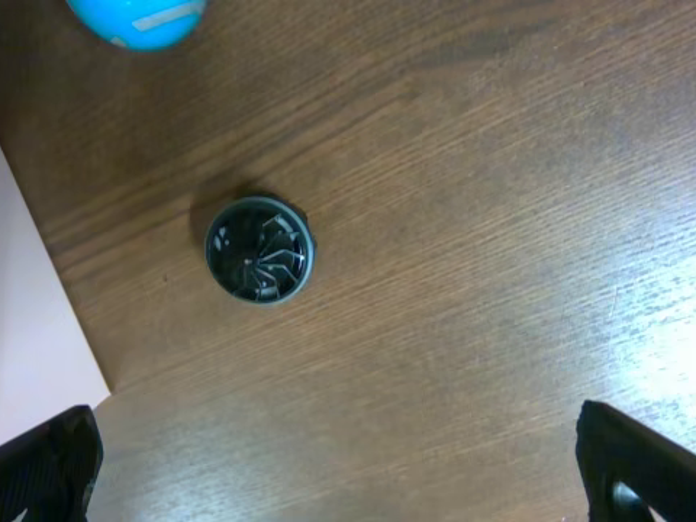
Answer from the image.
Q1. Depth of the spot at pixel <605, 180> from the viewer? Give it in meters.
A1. 0.221 m

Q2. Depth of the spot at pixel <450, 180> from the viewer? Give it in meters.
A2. 0.227 m

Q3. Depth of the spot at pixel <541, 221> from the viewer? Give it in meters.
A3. 0.228 m

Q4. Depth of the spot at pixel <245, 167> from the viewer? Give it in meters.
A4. 0.235 m

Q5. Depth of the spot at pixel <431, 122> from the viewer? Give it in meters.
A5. 0.222 m

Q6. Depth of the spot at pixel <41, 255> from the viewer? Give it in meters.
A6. 0.254 m

